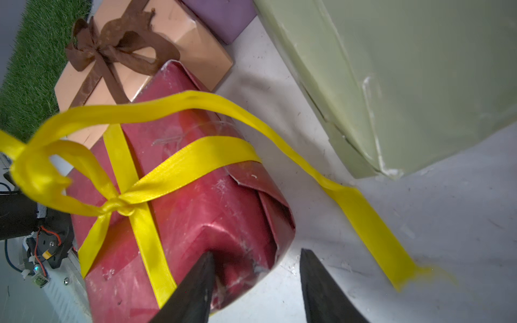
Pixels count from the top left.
gap between jaw tips and the tied brown bow at x=111, y=44 in centimeters?

19.7 centimeters

Estimate how far from the lens the dark red box at x=224, y=206 is. Answer in centimeters.

9.1 centimeters

Am I to the right of the dark red box at x=224, y=206, meaning I should slide left?

yes

Does pointing the jaws straight at the dark red box at x=224, y=206 require an upward or a downward shift in the gripper camera image?

up

